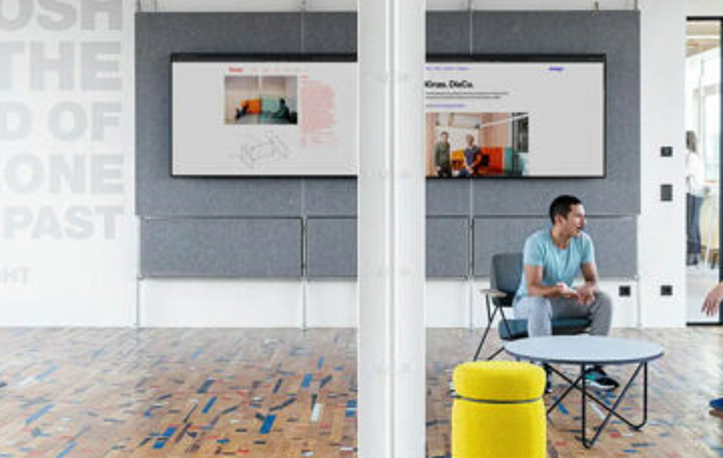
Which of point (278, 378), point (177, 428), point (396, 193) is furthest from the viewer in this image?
point (278, 378)

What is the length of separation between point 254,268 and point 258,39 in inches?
69.1

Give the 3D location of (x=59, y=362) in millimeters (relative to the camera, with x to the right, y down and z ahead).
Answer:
(-1916, 844, 7018)

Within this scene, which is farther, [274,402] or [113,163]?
[113,163]

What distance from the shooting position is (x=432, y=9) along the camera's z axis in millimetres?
8305

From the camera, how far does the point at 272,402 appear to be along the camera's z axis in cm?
582

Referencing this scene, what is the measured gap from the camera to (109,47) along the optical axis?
8484 millimetres

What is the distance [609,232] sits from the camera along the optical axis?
8298 mm

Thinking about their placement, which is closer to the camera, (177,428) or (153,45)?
(177,428)

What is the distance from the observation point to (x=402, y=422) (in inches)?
150

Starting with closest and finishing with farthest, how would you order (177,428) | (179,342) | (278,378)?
(177,428), (278,378), (179,342)

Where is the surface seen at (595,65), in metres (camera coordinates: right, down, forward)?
(1.79, -1.25, 8.26)

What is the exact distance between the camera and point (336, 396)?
235 inches

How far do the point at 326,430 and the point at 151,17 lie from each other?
14.1ft

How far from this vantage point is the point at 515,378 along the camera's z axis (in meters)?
4.23

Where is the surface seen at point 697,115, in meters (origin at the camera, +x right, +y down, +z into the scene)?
(2.70, -0.91, 8.66)

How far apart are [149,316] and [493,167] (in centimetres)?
289

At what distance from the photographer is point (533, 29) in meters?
8.28

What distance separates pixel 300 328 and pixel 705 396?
340 centimetres

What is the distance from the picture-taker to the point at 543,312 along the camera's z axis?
5.60m

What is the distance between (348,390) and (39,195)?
11.8 ft

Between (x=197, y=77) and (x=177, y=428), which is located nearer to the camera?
(x=177, y=428)

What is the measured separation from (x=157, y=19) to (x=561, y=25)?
10.1 feet
